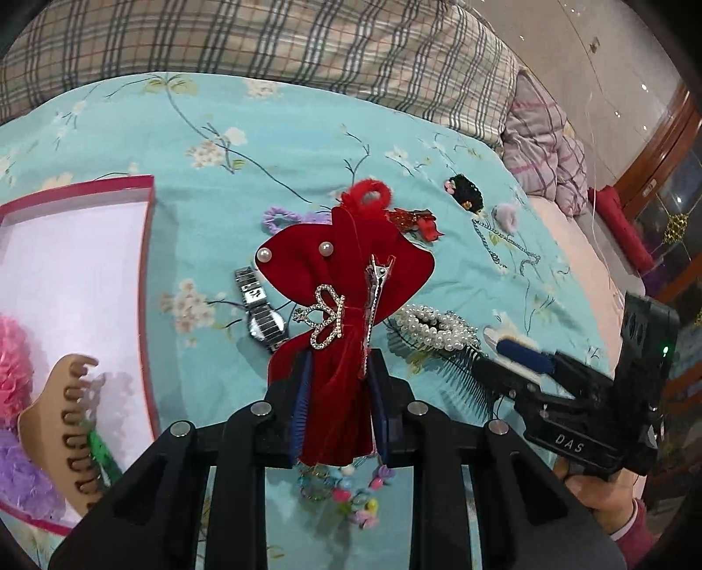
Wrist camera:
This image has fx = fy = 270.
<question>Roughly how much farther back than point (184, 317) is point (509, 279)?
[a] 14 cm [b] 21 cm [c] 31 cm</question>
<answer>[a]</answer>
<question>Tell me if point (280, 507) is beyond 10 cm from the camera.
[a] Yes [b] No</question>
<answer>[a]</answer>
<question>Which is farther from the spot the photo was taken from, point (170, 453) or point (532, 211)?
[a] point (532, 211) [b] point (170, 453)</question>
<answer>[a]</answer>
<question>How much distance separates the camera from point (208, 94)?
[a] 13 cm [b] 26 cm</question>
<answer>[b]</answer>
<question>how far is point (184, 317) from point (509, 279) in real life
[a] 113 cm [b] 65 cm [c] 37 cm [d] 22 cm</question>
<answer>[c]</answer>
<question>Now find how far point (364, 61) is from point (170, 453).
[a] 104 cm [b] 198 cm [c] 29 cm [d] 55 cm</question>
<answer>[d]</answer>
